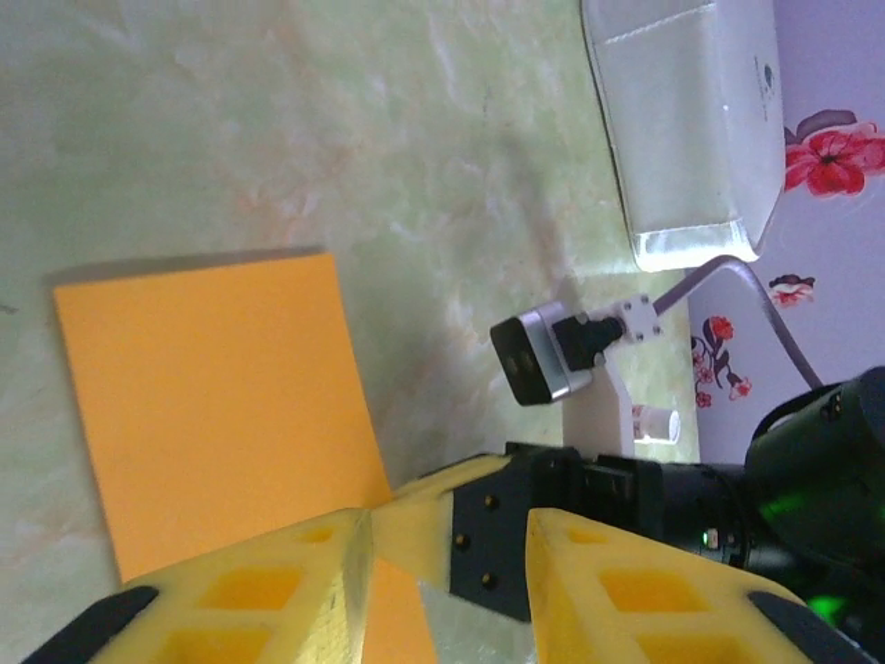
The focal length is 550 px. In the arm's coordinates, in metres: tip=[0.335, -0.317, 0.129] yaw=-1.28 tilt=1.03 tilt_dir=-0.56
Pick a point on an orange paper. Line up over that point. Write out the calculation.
Orange paper: pixel (226, 415)
Where the gripper would land: (158, 445)
Gap right in the picture: about 0.021 m
Gap up in the picture: about 0.008 m
Picture right, in the arm's axes = (cos(yaw), sin(yaw)) = (cos(-1.28), sin(-1.28)) = (0.287, -0.958)
Picture up, in the arm's axes = (-sin(yaw), cos(yaw)) = (0.958, 0.287)
Move = gap right * picture right + gap up * picture up = 0.021 * (0.287, -0.958) + 0.008 * (0.958, 0.287) = (0.014, -0.018) m
Goal = tip + move = (0.335, -0.317) + (0.014, -0.018) = (0.349, -0.335) m
Length of the move = sqrt(0.014^2 + (-0.018)^2) = 0.023 m
Lined up already (within 0.02 m)? 0.023 >= 0.02, so no
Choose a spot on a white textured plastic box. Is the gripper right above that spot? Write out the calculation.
White textured plastic box: pixel (686, 72)
Where the gripper would land: (158, 445)
Gap right in the picture: about 0.316 m
Gap up in the picture: about 0.245 m
Picture right, in the arm's axes = (cos(yaw), sin(yaw)) = (cos(-1.28), sin(-1.28)) = (0.287, -0.958)
Picture up, in the arm's axes = (-sin(yaw), cos(yaw)) = (0.958, 0.287)
Move = gap right * picture right + gap up * picture up = 0.316 * (0.287, -0.958) + 0.245 * (0.958, 0.287) = (0.325, -0.232) m
Goal = tip + move = (0.335, -0.317) + (0.325, -0.232) = (0.660, -0.549) m
Length of the move = sqrt(0.325^2 + (-0.232)^2) = 0.399 m
Lined up (within 0.02 m)? 0.399 >= 0.02, so no
